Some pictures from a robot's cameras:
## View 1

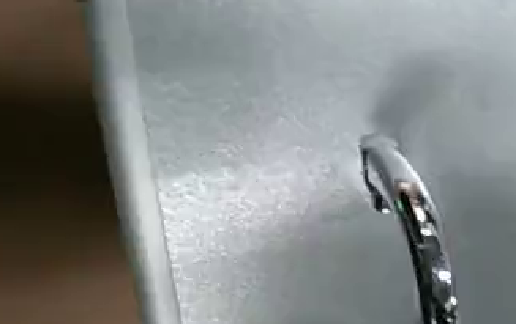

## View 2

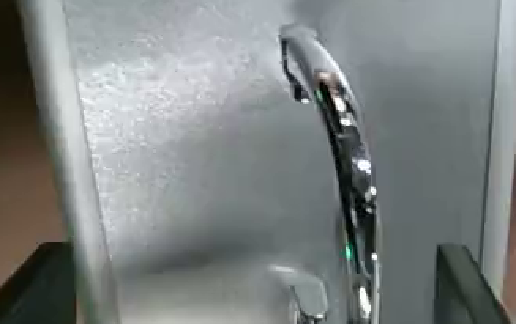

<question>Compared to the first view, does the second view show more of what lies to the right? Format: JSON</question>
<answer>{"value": "yes"}</answer>
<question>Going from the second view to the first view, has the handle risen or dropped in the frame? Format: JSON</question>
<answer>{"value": "dropped"}</answer>
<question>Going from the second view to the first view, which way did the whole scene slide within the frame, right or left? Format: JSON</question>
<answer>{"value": "right"}</answer>
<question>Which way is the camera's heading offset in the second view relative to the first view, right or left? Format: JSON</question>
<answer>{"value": "right"}</answer>
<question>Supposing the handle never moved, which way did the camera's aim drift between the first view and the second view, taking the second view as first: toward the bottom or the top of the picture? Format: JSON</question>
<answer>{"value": "the top"}</answer>
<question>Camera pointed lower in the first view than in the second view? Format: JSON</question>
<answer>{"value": "no"}</answer>
